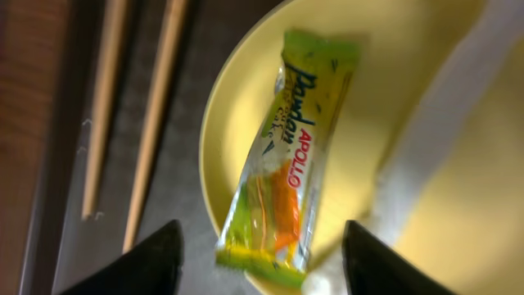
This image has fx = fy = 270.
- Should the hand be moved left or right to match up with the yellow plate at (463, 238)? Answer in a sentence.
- To grasp the yellow plate, the jaws have to slide right.
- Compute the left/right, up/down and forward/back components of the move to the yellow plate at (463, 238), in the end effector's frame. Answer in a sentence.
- Using the gripper's own axes, the move from the fingertips to the yellow plate at (463, 238) is 11.1 cm to the right, 3.5 cm down and 3.9 cm forward.
